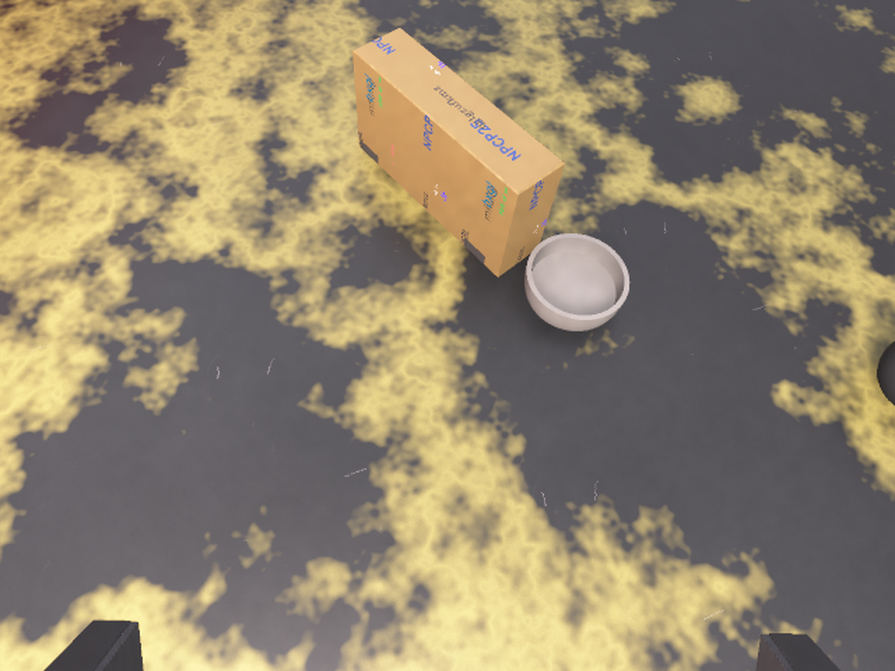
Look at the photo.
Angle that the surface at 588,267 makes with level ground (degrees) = 0
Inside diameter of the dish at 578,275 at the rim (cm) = 4.8
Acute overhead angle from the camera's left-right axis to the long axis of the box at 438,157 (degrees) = 48
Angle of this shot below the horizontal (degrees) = 61
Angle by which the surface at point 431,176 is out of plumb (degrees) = 0
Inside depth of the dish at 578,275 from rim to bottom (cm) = 1.2
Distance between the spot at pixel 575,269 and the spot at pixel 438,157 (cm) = 9.5
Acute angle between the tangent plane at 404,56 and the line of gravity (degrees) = 90
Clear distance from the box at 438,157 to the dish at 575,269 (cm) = 0.4
